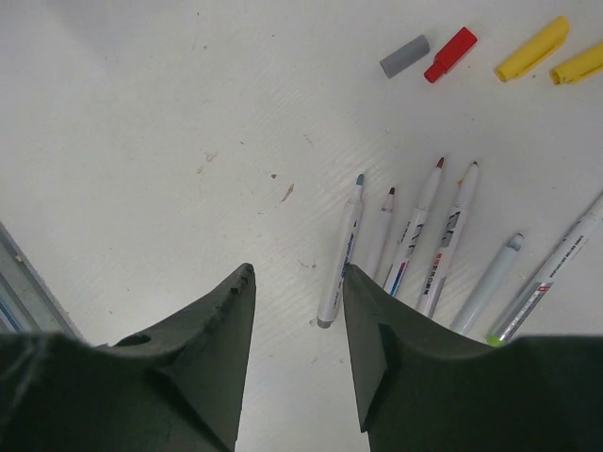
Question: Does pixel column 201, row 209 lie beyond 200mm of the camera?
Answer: yes

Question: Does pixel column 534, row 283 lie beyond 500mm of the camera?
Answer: no

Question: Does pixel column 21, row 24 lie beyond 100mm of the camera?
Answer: yes

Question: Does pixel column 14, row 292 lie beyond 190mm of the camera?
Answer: yes

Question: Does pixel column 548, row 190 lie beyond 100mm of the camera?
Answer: yes

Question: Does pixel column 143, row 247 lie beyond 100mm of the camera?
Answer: yes

